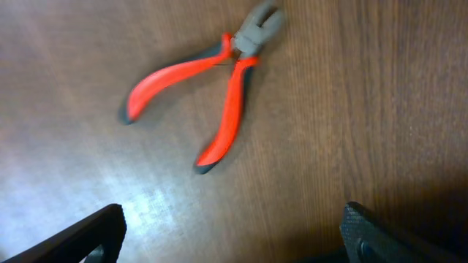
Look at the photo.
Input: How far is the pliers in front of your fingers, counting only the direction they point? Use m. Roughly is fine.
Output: In the pointing direction, the distance still to close between the jaws and the pliers is 0.06 m.
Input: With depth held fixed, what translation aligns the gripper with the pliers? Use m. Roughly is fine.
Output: The planar move that aligns the end effector with the pliers is 0.00 m right and 0.06 m up.
